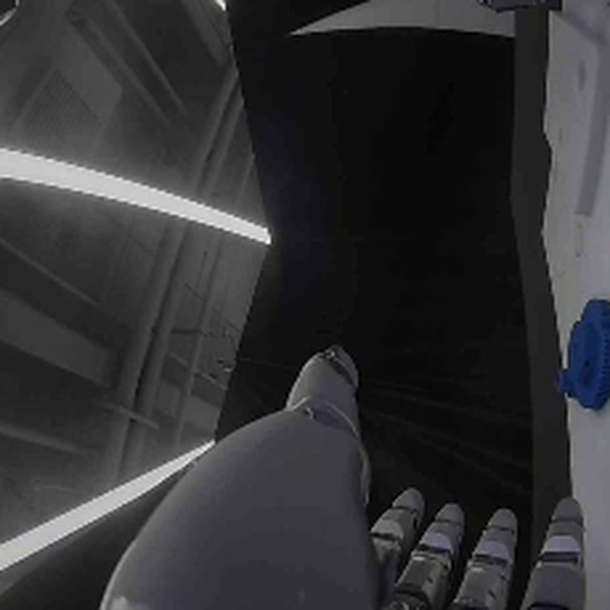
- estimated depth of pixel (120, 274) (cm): 220.2
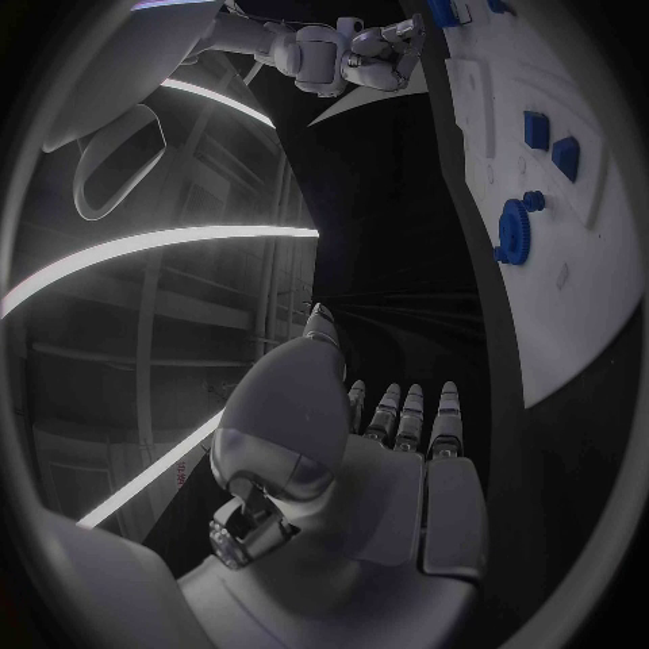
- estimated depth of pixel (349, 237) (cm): 163.6
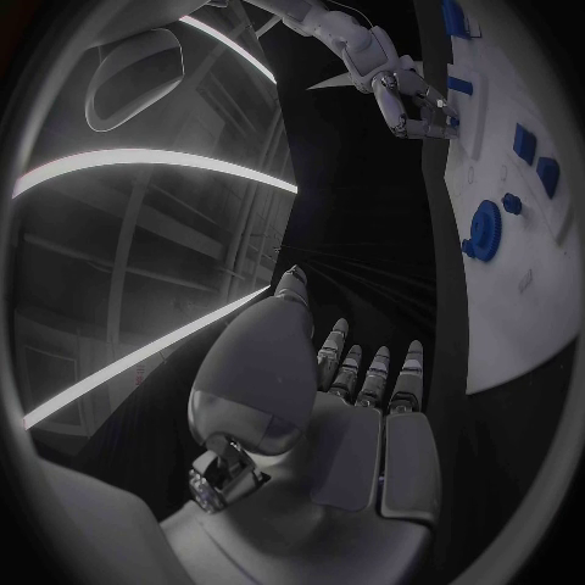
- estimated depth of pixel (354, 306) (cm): 107.9
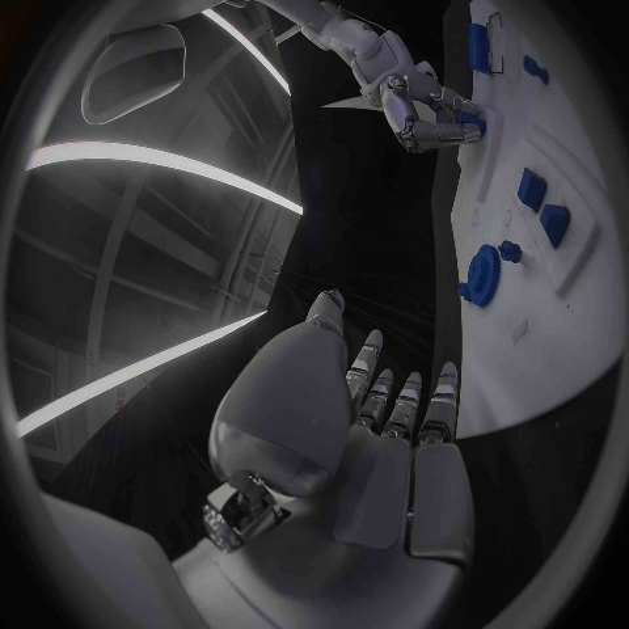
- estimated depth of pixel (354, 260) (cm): 137.2
